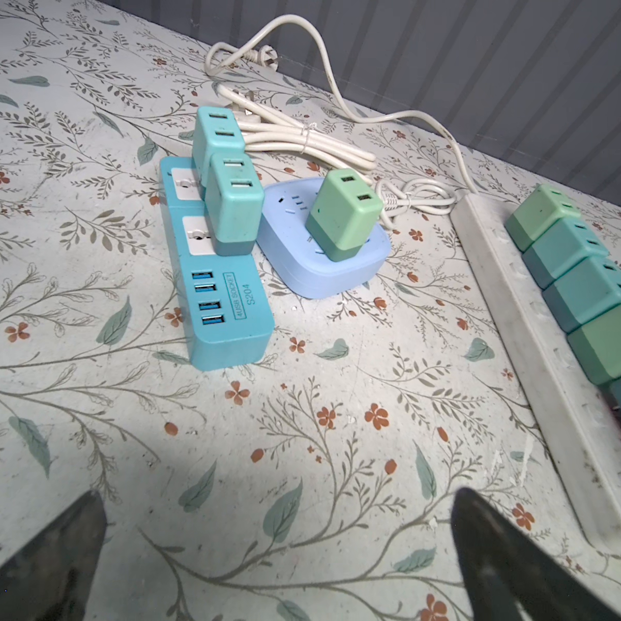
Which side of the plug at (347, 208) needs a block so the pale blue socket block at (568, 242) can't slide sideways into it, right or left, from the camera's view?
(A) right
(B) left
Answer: (A) right
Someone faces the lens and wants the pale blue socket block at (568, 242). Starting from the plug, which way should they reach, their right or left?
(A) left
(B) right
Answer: (A) left
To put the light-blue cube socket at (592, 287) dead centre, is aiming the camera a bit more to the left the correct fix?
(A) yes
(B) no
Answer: (B) no
